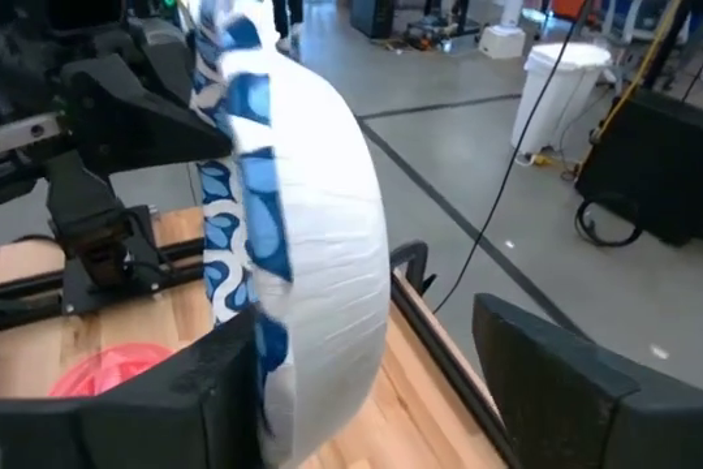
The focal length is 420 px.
Query: Tell me the horizontal and vertical moves to align the end effector with the plate near column 307, row 223.
Result: Left by 1.7cm, up by 3.2cm
